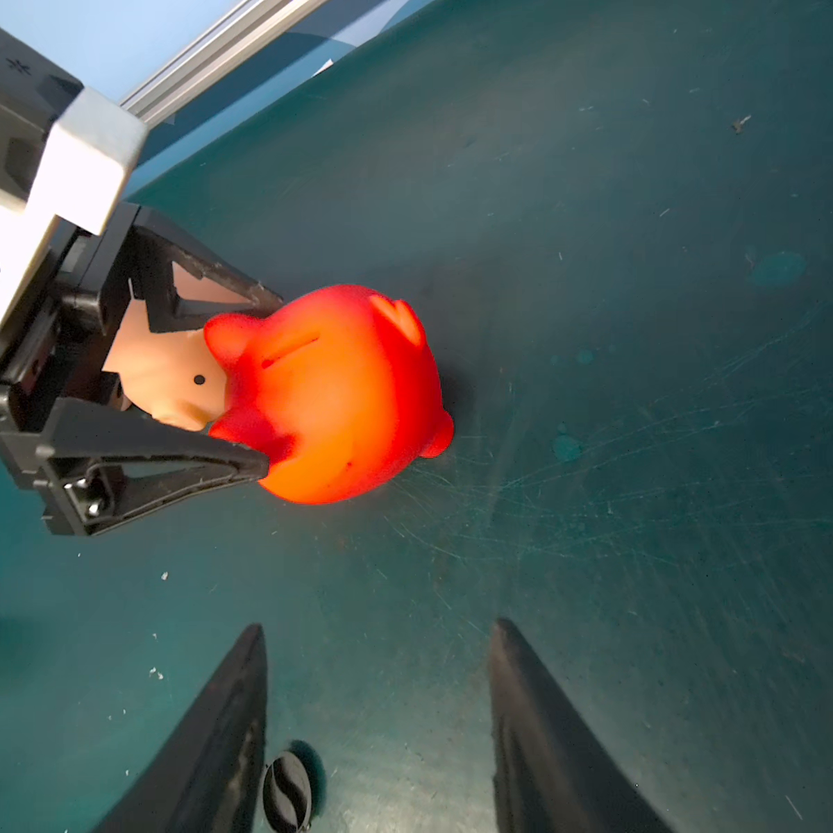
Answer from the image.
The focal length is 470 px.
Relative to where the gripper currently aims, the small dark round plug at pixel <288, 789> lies two inches left and eight inches down.
